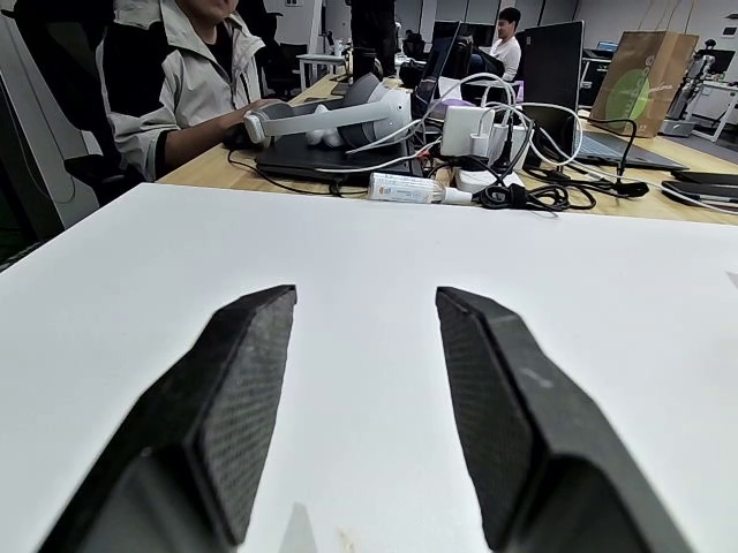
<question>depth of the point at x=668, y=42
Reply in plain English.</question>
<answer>Seen from the camera, the point at x=668, y=42 lies at a depth of 92.7 cm.</answer>
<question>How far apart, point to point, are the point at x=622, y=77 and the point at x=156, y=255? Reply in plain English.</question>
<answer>The 3D distance between the point at x=622, y=77 and the point at x=156, y=255 comes to 137.2 cm.</answer>
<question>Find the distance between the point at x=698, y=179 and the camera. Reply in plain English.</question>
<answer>Measured from the camera, the point at x=698, y=179 is 66.4 cm away.</answer>
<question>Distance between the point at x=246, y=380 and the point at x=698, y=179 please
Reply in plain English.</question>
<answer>The actual distance between the point at x=246, y=380 and the point at x=698, y=179 is close to 91.6 cm.</answer>
